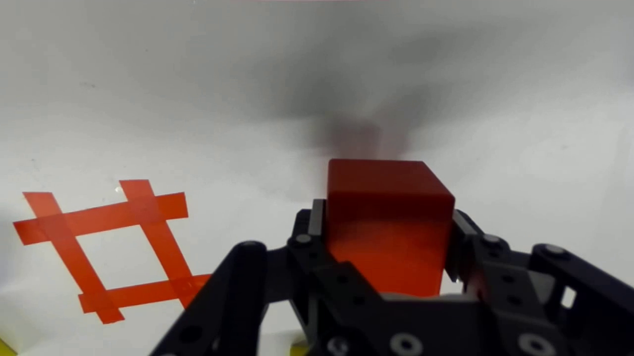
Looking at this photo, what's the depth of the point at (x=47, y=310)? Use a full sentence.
Measured from the camera, the point at (x=47, y=310) is 0.258 m away.
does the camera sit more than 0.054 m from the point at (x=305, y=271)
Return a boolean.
true
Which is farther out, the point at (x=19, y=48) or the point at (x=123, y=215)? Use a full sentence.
Given the point at (x=19, y=48) and the point at (x=123, y=215), the farther one from the lens is the point at (x=123, y=215).
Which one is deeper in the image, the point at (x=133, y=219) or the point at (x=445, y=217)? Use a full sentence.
Between the point at (x=445, y=217) and the point at (x=133, y=219), the one lying at greater depth is the point at (x=133, y=219).
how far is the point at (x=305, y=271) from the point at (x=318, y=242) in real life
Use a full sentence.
The point at (x=305, y=271) lies at a distance from the point at (x=318, y=242) of about 0.020 m.
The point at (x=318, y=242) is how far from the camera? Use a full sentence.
From where the picture was taken, the point at (x=318, y=242) is about 0.124 m away.
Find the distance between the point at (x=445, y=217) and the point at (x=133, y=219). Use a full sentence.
A straight line from the point at (x=445, y=217) to the point at (x=133, y=219) would be 0.192 m long.
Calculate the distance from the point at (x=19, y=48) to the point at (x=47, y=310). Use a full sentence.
The point at (x=47, y=310) lies at a distance from the point at (x=19, y=48) of about 0.193 m.
